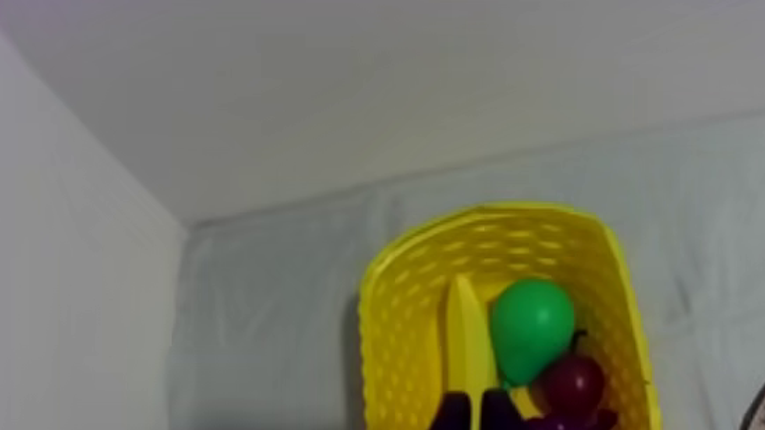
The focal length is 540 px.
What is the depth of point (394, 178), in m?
0.57
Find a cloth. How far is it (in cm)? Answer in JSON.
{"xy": [762, 208], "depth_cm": 47.7}
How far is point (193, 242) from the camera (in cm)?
58.1
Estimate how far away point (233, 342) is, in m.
0.52
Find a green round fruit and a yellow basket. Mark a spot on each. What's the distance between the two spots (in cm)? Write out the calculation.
Green round fruit: pixel (532, 319), depth ≈ 41.4 cm
Yellow basket: pixel (499, 243), depth ≈ 43.1 cm
Difference in the image plane ≈ 6.4 cm
Depth difference = 43.1 - 41.4 = 1.7 cm
Straight-line distance = √(difference in the image plane² + depth difference²) = √(6.4² + 1.7²) = 6.6 cm
